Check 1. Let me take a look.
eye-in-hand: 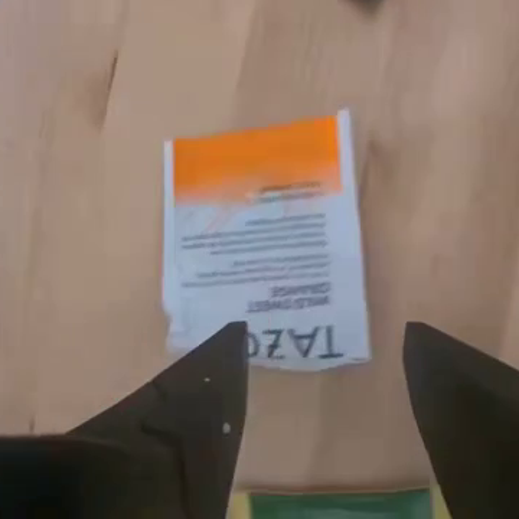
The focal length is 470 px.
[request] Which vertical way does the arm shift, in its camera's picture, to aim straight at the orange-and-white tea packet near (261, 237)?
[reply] up
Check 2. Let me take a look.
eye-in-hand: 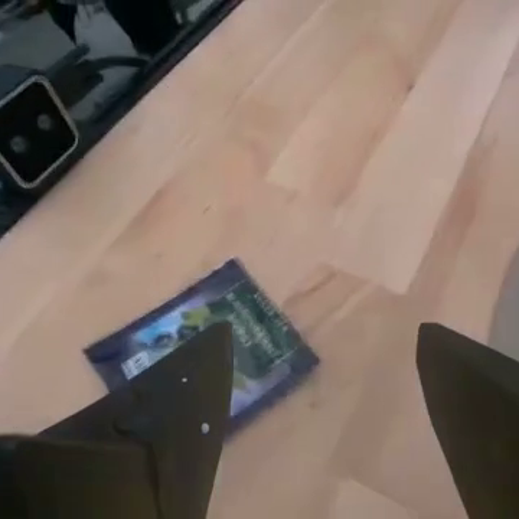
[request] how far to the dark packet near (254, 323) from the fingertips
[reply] 92 millimeters
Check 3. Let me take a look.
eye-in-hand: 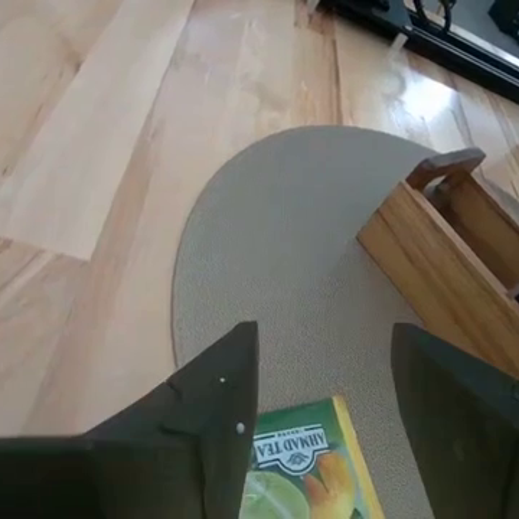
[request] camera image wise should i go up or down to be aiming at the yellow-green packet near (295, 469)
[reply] down
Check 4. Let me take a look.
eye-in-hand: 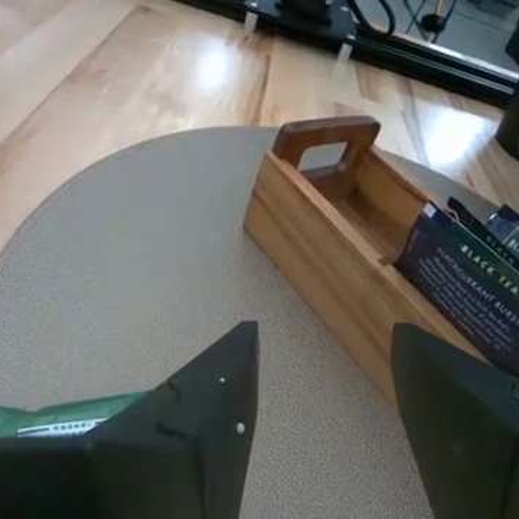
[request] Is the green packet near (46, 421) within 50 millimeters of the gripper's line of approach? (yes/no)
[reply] no
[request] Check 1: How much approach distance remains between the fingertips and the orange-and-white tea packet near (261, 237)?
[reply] 45 millimeters
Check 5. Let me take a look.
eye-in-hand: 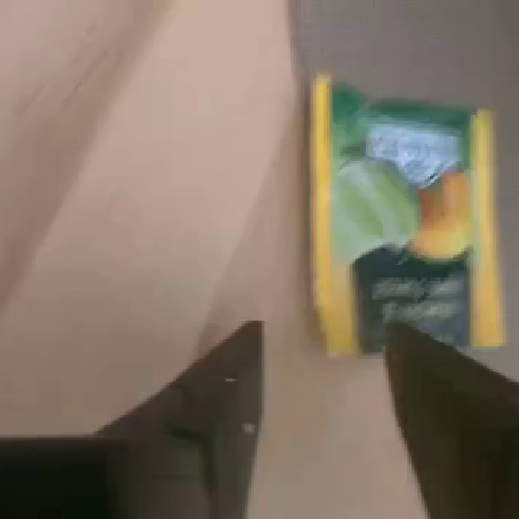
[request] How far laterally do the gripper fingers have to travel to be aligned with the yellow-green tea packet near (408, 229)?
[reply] 24 millimeters to the right
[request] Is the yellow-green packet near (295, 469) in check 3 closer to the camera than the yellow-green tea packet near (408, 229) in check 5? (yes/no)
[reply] no
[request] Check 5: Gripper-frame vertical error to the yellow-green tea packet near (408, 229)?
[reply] 17 millimeters up
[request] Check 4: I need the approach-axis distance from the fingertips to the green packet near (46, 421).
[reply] 28 millimeters
